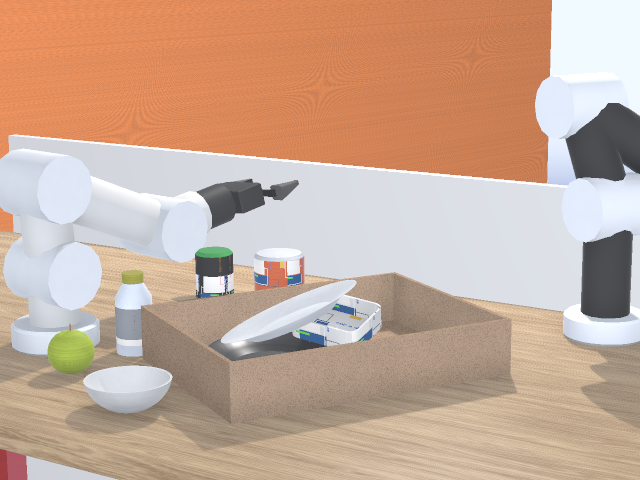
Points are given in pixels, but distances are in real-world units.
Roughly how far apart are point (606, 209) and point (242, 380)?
23.05 inches

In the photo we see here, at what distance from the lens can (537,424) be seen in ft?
5.373

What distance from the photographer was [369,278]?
2046mm

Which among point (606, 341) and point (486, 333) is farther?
point (606, 341)

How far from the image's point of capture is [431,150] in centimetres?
644.9

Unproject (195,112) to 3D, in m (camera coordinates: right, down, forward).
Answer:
(-0.486, -0.497, 5.429)

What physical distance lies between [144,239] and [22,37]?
296.8 centimetres

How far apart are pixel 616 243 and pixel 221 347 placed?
56.6cm

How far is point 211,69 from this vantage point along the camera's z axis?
545.4 centimetres

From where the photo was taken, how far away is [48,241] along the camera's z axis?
190.6 cm

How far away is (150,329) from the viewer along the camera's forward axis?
6.125 ft

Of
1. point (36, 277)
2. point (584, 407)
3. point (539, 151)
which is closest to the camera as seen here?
point (584, 407)

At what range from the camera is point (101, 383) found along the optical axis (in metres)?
1.733

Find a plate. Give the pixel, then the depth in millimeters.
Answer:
[289,314], 1881 millimeters

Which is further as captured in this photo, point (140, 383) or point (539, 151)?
point (539, 151)

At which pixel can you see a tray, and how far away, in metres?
[344,323], 1.917 metres

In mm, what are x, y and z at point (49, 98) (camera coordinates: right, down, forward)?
(-962, -503, 4951)

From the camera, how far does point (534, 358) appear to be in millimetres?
1894

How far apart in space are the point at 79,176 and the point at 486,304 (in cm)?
67.5
